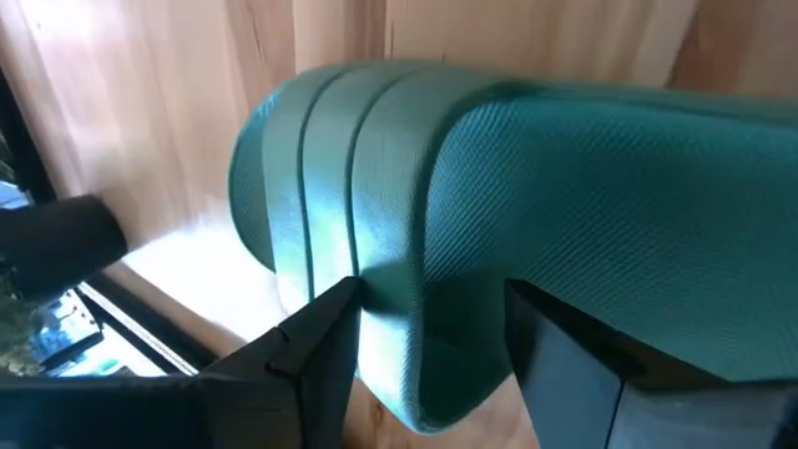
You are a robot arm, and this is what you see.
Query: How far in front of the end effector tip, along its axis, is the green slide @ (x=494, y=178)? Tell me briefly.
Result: That'd be 1.9 centimeters.
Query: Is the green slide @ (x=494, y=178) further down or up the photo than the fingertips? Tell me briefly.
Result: In the photo, the green slide @ (x=494, y=178) appears further up.
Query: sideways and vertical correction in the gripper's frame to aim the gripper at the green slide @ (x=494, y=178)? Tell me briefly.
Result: It's 1.7 centimeters right and 2.9 centimeters up.
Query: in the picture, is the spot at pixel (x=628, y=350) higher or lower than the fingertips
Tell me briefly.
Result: In the picture, the spot at pixel (x=628, y=350) appears lower than the fingertips.
